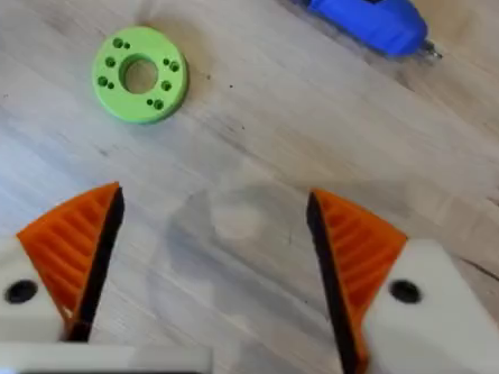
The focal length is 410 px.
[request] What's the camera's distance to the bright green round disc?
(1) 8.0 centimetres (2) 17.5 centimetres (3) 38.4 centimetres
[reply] 3
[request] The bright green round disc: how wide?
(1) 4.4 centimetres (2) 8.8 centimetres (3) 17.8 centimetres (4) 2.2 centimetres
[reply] 2
